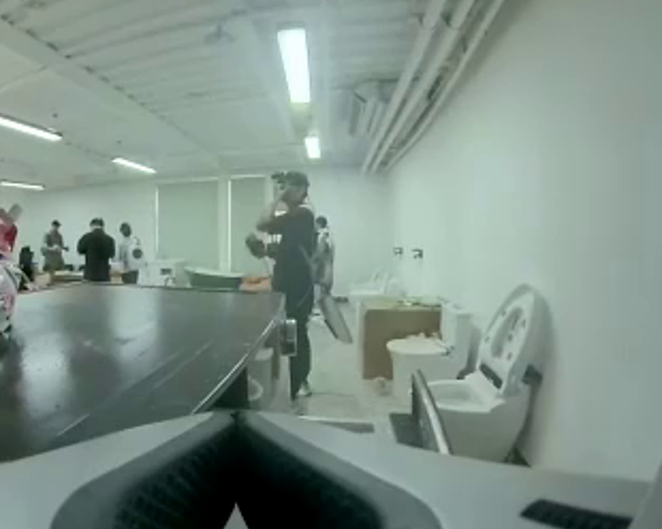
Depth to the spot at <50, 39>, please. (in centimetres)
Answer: Around 164.9 cm.
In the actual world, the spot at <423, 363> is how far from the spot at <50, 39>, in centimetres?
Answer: About 414.0 cm.
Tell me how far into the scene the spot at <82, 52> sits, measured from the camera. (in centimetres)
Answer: I'd estimate 195.9 cm.
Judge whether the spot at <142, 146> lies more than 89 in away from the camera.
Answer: Yes.
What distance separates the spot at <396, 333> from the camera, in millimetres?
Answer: 3037 mm.
